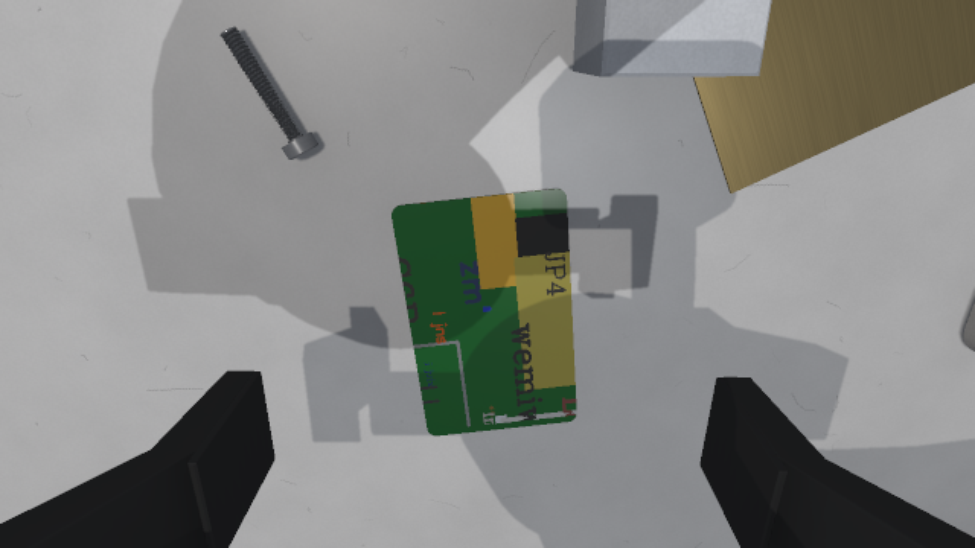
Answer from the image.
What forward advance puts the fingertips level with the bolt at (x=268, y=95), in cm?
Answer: roughly 6.1 cm
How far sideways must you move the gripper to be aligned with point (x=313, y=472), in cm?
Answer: 6.5 cm left
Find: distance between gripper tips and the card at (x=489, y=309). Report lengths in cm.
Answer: roughly 6.9 cm
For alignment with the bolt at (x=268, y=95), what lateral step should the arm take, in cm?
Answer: 6.0 cm left
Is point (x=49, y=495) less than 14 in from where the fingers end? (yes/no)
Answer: yes
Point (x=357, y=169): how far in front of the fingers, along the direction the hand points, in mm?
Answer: roughly 68 mm
